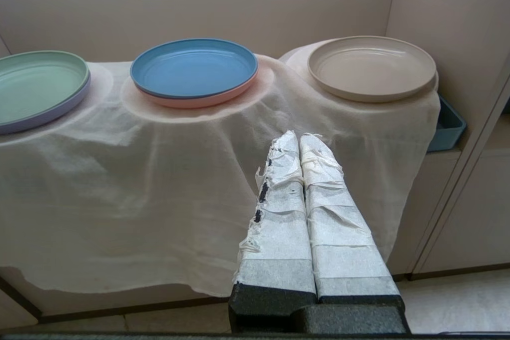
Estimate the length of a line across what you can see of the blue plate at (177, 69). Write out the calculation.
Physical span ~ 19.9 cm
Opposite edges: (131, 75), (256, 60)
Apparent span = sqrt((256 - 131)**2 + (75 - 60)**2) = 126 px
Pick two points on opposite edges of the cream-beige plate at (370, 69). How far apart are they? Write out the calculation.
Physical span ~ 20.1 cm
Opposite edges: (309, 69), (435, 69)
Apparent span = 435 - 309 = 126 px
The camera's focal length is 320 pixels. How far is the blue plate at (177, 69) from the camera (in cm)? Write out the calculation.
Distance from the camera = focal length * physical span / apparent span = 320 * 19.9 / 126 = 50.5 cm
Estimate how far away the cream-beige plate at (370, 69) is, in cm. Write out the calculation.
Distance from the camera = focal length * physical span / apparent span = 320 * 20.1 / 126 = 51.0 cm
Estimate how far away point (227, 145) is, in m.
0.45
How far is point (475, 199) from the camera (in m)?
0.58
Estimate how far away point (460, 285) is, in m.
0.77
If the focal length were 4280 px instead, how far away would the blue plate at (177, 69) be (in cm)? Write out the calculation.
Distance from the camera = focal length * physical span / apparent span = 4280 * 19.9 / 126 = 676.0 cm
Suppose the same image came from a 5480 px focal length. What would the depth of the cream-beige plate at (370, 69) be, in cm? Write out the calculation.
Distance from the camera = focal length * physical span / apparent span = 5480 * 20.1 / 126 = 874.2 cm
